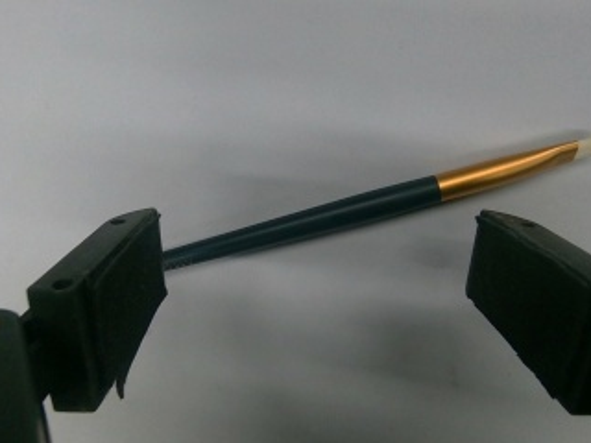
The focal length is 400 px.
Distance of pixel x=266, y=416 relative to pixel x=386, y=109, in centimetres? approx 9.8 cm
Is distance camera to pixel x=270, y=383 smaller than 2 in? no
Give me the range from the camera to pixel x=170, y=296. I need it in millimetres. About 124 mm.
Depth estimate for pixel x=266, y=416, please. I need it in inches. Depth: 4.8 in.
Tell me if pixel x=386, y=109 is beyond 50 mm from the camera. yes
